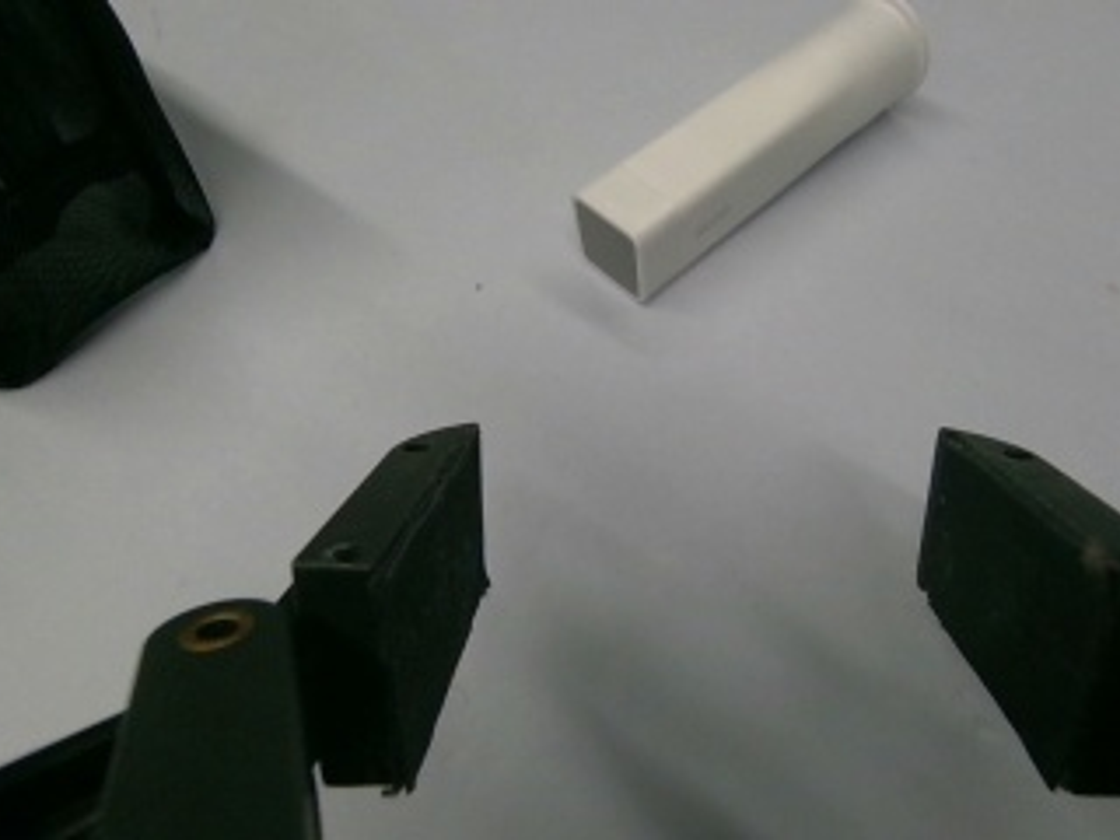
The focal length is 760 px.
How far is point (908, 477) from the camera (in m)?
0.136
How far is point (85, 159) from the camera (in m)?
0.142
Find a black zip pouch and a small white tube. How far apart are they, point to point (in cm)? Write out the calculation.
Black zip pouch: at (50, 211), depth ≈ 14.0 cm
Small white tube: at (670, 201), depth ≈ 14.5 cm
Difference in the image plane ≈ 11.6 cm
Depth difference = 14.5 - 14.0 = 0.5 cm
Straight-line distance = √(difference in the image plane² + depth difference²) = √(11.6² + 0.5²) = 11.6 cm
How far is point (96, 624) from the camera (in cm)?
12.8
